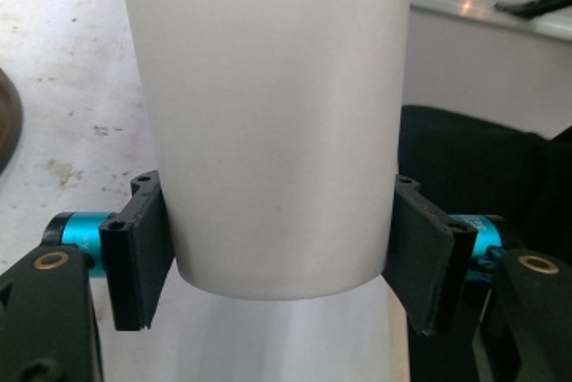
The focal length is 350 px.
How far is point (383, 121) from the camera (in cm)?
6.5
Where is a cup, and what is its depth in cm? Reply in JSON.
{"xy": [277, 144], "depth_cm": 5.9}
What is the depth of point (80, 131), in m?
0.19
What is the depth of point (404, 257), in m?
0.08
